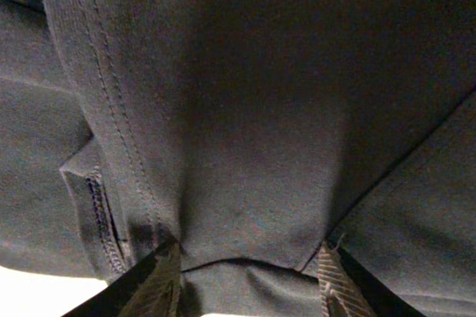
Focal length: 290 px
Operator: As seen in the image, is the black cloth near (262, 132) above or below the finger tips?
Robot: above
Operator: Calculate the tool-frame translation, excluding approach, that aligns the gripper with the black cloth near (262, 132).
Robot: right: 4 mm, up: 42 mm
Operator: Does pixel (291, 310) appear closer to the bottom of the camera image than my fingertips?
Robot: yes
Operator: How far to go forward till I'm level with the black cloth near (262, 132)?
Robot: 11 mm
